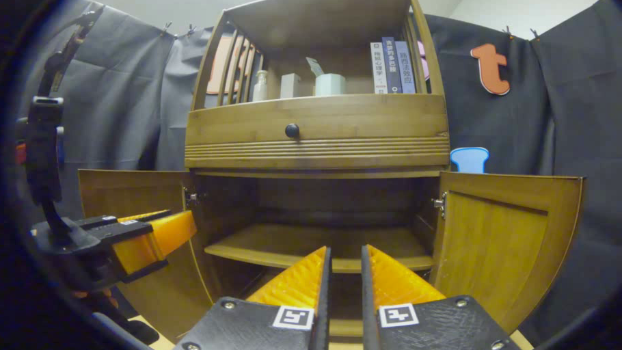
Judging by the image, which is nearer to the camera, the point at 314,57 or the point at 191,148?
the point at 191,148

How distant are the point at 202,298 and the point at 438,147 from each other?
63.2 centimetres

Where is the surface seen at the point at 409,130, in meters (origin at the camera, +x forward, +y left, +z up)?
(0.327, -0.161, 0.083)

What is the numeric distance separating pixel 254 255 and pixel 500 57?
3.871 ft

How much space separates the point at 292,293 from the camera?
0.307ft

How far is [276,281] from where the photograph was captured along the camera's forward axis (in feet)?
0.345

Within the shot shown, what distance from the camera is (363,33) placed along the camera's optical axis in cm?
54.7

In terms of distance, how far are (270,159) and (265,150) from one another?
0.070ft

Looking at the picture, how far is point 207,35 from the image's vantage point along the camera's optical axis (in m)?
0.667

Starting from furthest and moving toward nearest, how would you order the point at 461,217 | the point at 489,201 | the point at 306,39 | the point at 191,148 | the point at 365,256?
1. the point at 306,39
2. the point at 191,148
3. the point at 461,217
4. the point at 489,201
5. the point at 365,256

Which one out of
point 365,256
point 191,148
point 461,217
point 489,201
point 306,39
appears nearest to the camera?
point 365,256

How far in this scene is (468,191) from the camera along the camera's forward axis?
9.49 inches

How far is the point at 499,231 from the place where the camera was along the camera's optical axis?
169 mm

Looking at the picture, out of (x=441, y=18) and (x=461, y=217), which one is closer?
(x=461, y=217)

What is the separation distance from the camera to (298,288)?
9.8 cm

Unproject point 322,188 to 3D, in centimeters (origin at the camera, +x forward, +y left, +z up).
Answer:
(67.0, -3.6, -4.7)

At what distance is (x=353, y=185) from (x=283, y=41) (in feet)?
1.957

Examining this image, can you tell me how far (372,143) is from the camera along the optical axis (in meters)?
0.339

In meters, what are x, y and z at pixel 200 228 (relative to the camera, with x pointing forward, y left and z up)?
(0.458, 0.262, -0.145)

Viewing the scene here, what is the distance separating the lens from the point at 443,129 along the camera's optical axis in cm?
31.4

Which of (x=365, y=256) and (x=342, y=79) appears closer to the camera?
(x=365, y=256)

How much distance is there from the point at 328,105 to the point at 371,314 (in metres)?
0.344

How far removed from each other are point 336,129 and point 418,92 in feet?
0.924
